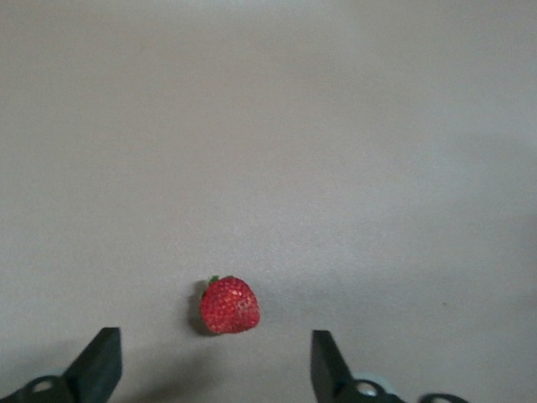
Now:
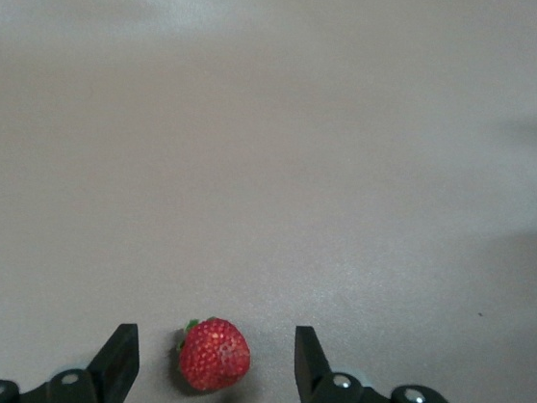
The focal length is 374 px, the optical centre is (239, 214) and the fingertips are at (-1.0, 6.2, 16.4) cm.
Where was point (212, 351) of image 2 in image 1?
[231, 305]
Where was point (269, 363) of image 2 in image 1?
[270, 319]
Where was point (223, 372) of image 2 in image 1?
[238, 323]
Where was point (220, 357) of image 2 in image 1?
[238, 310]
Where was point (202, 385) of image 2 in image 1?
[219, 329]
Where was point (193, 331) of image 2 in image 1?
[216, 285]
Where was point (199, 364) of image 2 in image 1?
[219, 313]
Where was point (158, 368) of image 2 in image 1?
[179, 310]
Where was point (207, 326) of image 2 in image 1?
[228, 283]
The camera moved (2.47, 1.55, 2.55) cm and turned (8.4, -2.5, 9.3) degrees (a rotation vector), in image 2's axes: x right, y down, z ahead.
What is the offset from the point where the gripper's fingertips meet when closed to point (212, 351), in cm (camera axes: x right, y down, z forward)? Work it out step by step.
Match in image 1: (231, 305)
Lens distortion: small
Without the rotation = (231, 305) rotated by (-8.4, 2.5, -9.3) degrees = (267, 364)
Shift in x = 267 - 212 = 55 px
Pixels from centre = 267 - 239 = 28 px
Depth = (focal length * move right - pixels from centre * move ahead) / shift = (374 * 2.47 - 28 * 2.55) / 55 = (923.78 - 71.4) / 55 = 852.38 / 55 = 15.5 cm
Right of the camera = (x - centre x) * depth / focal length = (212 - 239) * 15.5 / 374 = -1.1 cm
Down from the camera = (y - centre y) * depth / focal length = (351 - 214) * 15.5 / 374 = 5.7 cm
Offset = (right, down, depth) - fingertips = (-1.1, 5.7, 15.5) - (-1.0, 6.2, 16.4) = (-0.1, -0.5, -0.9) cm
Between the fingers? yes
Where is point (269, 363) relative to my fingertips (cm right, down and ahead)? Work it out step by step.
Match in image 1: (270, 319)
Lens distortion: small
Without the rotation = (270, 319) rotated by (-8.4, 2.5, -9.3) degrees = (311, 373)
Shift in x = 311 - 269 = 42 px
Pixels from centre = 311 - 239 = 72 px
Depth = (focal length * move right - pixels from centre * move ahead) / shift = (374 * 2.47 - 72 * 2.55) / 42 = (923.78 - 183.6) / 42 = 740.18 / 42 = 17.6 cm
Right of the camera = (x - centre x) * depth / focal length = (269 - 239) * 17.6 / 374 = 1.4 cm
Down from the camera = (y - centre y) * depth / focal length = (363 - 214) * 17.6 / 374 = 7.0 cm
Offset = (right, down, depth) - fingertips = (1.4, 7.0, 17.6) - (-1.0, 6.2, 16.4) = (2.4, 0.8, 1.2) cm
Between the fingers? maybe
